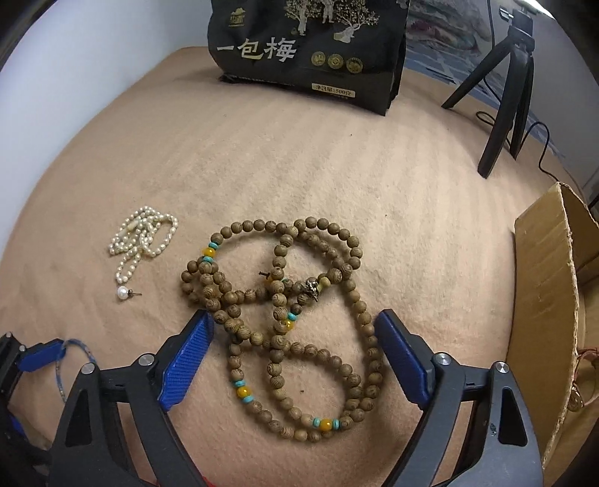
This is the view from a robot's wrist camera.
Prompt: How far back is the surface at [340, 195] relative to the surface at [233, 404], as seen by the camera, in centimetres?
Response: 5.2 cm

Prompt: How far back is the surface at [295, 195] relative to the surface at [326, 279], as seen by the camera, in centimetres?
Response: 3.5 cm

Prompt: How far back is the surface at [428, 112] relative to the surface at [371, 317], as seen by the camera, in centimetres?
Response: 9.5 cm

